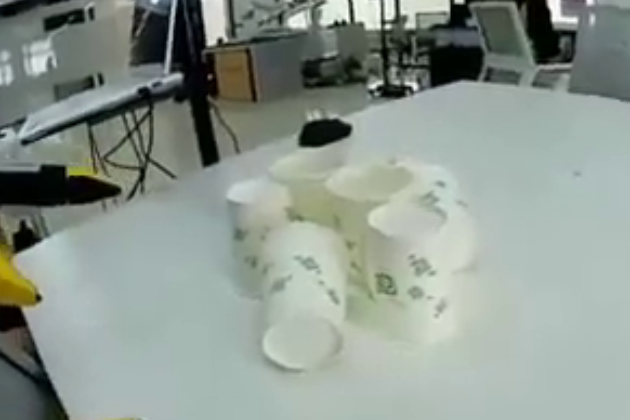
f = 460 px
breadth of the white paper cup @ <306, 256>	54 mm
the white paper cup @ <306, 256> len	101 mm
